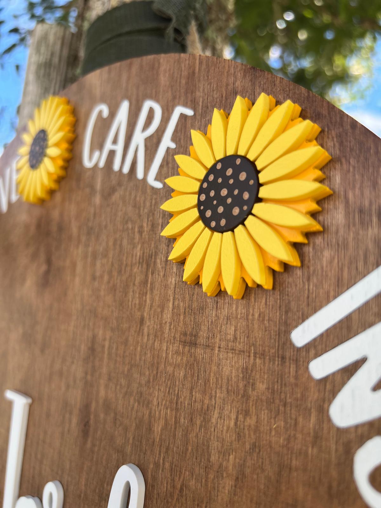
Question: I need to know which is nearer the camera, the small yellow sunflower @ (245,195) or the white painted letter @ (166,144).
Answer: The small yellow sunflower

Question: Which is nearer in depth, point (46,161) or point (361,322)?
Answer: Point (361,322)

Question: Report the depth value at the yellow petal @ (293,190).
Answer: 27.4 centimetres

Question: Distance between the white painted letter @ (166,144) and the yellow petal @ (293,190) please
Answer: 9.7 centimetres

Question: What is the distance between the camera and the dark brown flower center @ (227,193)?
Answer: 29.5 centimetres

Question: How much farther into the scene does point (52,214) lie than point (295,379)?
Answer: 15.2 centimetres

